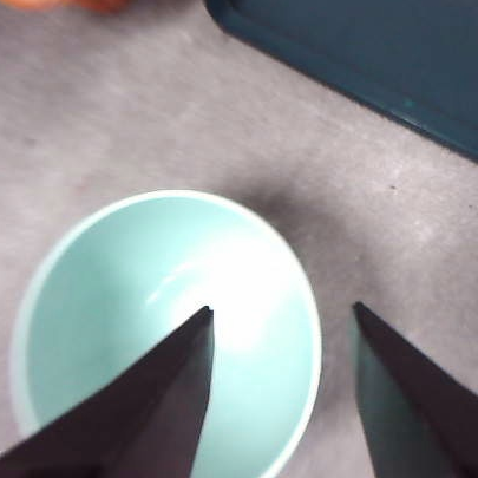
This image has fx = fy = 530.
### How far is the pale teal ceramic bowl near x=106, y=301 from me, looking through this camera?
239 millimetres

### Side offset from my fingertips to the pale teal ceramic bowl near x=106, y=301?
left by 78 millimetres

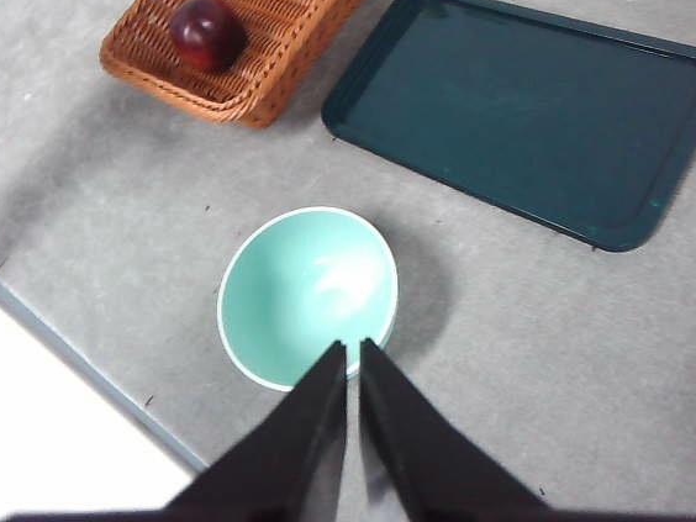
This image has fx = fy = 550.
### How far is the teal bowl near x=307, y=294 from me, looking through this camera?
404 millimetres

### Side offset from my fingertips to the teal bowl?
left by 31 millimetres

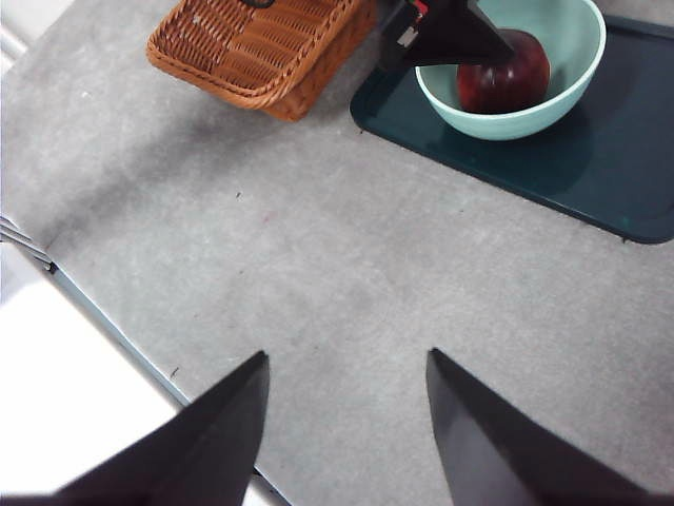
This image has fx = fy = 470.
### How far is the plum from me, looking through this camera?
310 millimetres

### Side offset from my fingertips to the plum?
right by 104 millimetres

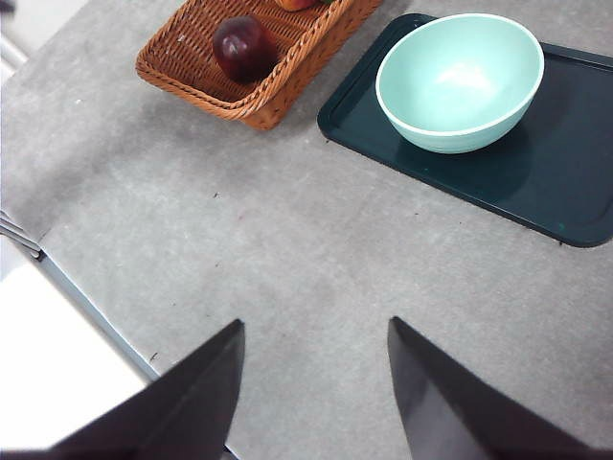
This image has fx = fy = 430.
### How far is the plum from me, looking through this camera?
441 millimetres

### Side offset from my fingertips to the plum?
left by 70 millimetres

